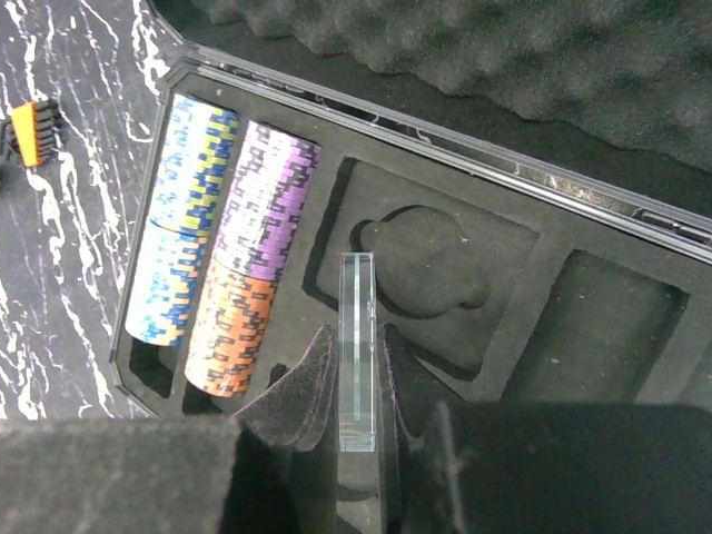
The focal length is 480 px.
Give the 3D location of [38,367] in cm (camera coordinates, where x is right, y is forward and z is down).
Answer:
(-29.6, 45.2, 9.4)

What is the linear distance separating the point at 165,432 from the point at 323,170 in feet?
0.637

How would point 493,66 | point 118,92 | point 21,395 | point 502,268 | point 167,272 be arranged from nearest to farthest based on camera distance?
1. point 493,66
2. point 502,268
3. point 167,272
4. point 118,92
5. point 21,395

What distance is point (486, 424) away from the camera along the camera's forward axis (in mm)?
33

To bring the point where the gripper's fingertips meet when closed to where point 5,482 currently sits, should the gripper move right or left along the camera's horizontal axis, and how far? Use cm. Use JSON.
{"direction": "left", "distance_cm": 2.4}

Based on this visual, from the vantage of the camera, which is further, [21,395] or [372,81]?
[21,395]

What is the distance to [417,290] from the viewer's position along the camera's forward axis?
224 millimetres

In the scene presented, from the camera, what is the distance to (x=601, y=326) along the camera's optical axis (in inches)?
7.43

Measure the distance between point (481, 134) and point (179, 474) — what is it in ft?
0.561

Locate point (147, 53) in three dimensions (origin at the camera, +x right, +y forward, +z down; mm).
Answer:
(-146, 340, -149)

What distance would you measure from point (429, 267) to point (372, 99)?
0.077m

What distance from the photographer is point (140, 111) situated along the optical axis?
1.146ft

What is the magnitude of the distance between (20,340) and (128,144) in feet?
0.802

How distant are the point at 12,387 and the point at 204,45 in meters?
0.425

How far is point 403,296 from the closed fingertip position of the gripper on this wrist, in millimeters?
81

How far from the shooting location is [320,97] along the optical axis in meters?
0.215

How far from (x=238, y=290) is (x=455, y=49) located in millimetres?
141

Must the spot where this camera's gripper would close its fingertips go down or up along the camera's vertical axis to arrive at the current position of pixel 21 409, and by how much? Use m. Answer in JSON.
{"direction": "down", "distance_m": 0.120}

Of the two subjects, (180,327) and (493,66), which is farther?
(180,327)

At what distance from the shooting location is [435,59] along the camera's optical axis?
0.614 ft

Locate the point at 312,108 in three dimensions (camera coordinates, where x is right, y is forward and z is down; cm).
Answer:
(-2.0, 21.8, -7.1)

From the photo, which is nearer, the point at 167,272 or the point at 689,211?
the point at 689,211

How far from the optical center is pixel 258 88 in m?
0.231

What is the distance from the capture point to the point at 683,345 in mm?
158

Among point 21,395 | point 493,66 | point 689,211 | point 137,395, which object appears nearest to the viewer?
point 689,211

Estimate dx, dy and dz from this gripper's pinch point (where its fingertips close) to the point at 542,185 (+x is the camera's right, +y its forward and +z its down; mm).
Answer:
(67, 26, -51)

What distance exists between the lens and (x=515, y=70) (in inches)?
6.74
